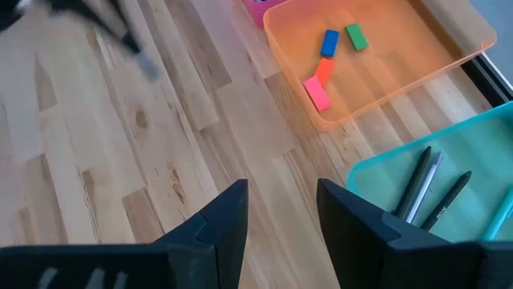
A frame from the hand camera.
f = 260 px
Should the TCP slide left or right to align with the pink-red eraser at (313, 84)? right
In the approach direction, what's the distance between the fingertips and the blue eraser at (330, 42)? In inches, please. 13.4
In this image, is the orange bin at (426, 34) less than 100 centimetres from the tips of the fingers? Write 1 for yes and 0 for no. 1
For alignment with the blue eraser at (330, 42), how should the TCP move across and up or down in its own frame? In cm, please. 9.7 to the right / 6.3 up
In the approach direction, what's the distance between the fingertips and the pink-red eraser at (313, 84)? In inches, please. 11.7
